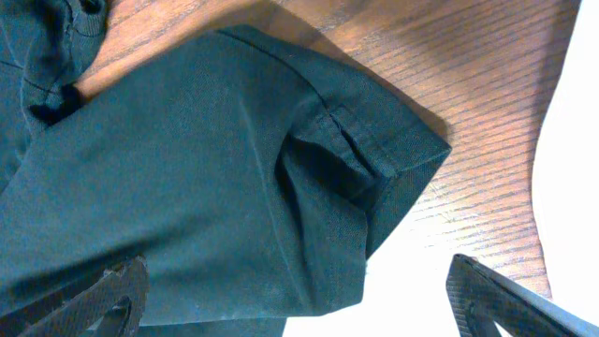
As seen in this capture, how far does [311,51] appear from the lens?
0.156 meters

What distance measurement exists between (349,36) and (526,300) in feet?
0.431

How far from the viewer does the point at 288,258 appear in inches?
6.86

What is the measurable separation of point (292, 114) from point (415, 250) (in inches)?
4.13

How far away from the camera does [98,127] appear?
188 mm

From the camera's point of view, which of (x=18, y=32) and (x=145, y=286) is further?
(x=18, y=32)

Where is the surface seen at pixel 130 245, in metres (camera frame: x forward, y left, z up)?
(0.210, 0.116, -0.055)

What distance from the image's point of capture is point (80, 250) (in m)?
0.224

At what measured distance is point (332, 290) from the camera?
175 mm

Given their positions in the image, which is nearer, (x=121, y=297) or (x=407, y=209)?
(x=121, y=297)

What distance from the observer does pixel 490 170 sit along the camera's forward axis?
0.504ft

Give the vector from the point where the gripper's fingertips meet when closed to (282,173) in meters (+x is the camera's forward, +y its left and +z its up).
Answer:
(0.071, 0.008, 0.031)

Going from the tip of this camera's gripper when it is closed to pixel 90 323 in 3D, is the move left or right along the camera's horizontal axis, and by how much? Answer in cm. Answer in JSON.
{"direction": "left", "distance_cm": 4.7}

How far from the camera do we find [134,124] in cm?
18.3

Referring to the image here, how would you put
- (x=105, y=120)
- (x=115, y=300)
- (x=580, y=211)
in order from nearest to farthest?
(x=115, y=300), (x=580, y=211), (x=105, y=120)

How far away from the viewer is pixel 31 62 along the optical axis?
7.53 inches

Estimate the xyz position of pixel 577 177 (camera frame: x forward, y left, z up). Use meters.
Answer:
(0.143, -0.133, -0.005)

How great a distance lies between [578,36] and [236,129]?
16.1 cm

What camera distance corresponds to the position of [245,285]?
0.191m

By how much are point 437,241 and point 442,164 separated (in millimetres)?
45

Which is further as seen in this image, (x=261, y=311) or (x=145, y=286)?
(x=261, y=311)

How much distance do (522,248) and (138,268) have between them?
182 millimetres

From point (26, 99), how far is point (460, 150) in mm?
271

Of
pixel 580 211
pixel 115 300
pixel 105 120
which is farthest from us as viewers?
pixel 105 120

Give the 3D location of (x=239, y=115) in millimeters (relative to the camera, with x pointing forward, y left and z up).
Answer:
(163, 31, 28)

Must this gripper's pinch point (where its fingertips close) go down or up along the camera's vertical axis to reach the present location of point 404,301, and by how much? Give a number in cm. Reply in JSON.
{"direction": "down", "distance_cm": 4.8}

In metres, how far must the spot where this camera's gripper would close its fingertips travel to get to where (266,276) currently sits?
0.099
